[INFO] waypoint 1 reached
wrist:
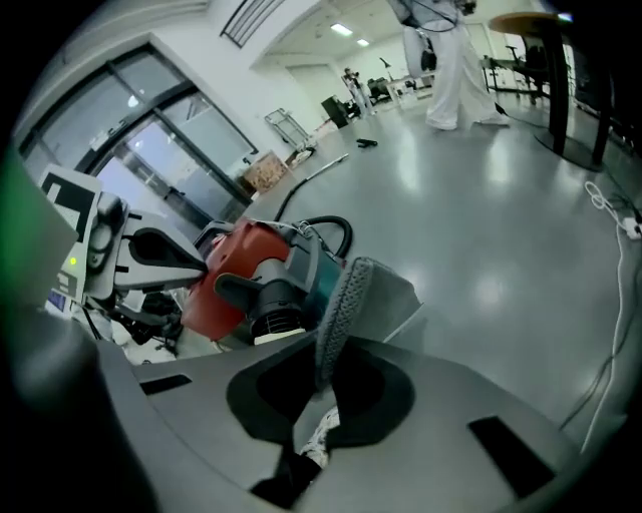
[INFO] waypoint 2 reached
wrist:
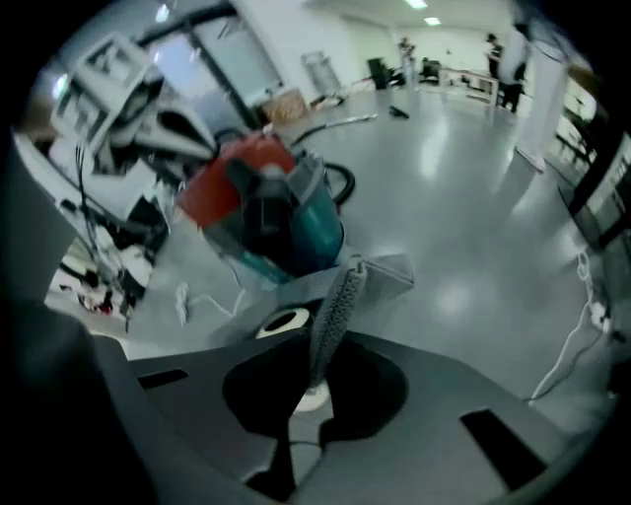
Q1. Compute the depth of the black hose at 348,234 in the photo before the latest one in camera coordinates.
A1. approximately 2.2 ft

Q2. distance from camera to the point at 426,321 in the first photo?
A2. approximately 1.2 ft

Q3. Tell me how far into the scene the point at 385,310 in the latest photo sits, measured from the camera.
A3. approximately 1.3 ft

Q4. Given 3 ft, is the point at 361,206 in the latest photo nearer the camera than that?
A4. yes

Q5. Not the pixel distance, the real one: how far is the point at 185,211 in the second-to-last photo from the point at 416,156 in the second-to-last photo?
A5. approximately 9.8 ft

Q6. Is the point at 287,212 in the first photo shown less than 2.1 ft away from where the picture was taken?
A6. no

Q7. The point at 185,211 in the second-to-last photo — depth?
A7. approximately 6.1 ft

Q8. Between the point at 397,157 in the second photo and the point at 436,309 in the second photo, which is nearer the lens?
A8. the point at 436,309 in the second photo

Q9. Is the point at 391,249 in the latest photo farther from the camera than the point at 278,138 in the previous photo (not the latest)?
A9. no

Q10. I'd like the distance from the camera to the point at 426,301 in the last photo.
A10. approximately 1.2 ft

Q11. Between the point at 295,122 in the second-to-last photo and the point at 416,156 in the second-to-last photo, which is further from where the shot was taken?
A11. the point at 295,122 in the second-to-last photo

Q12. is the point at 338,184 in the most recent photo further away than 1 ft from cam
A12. yes

